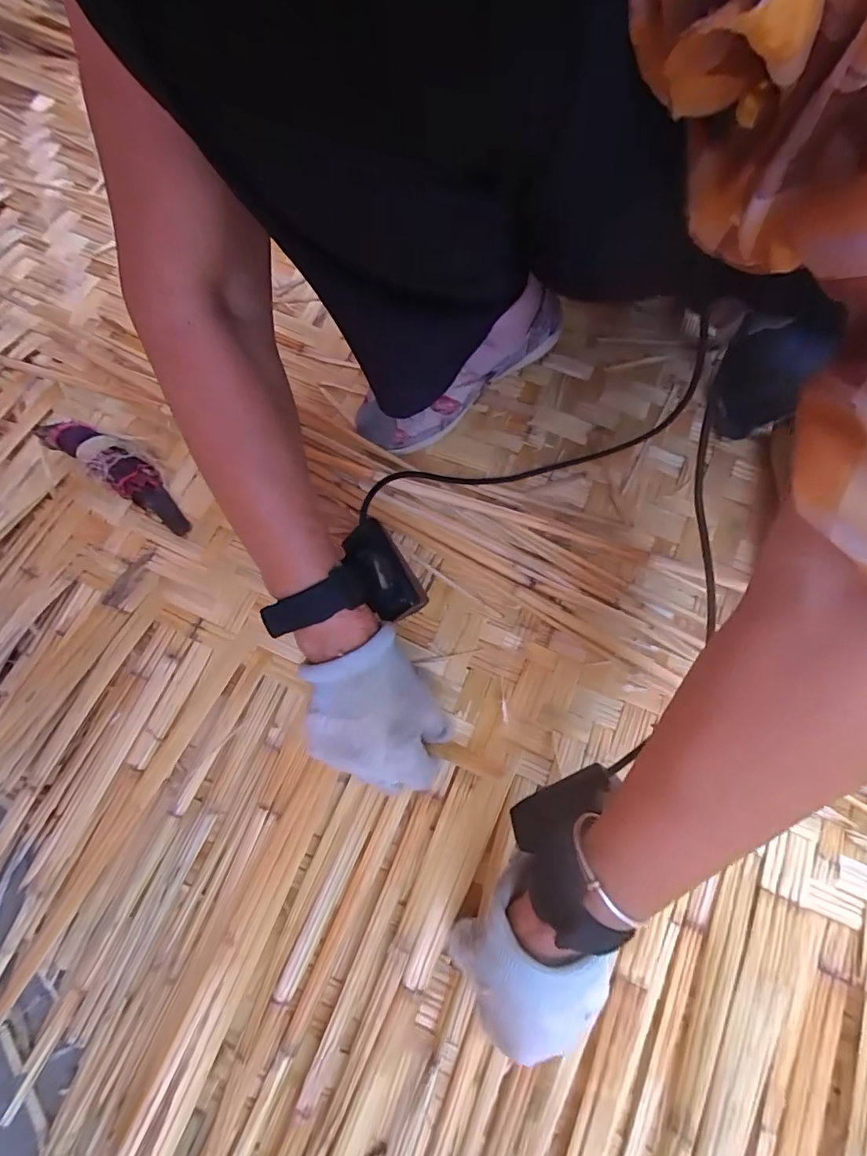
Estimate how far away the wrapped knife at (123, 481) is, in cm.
45.4
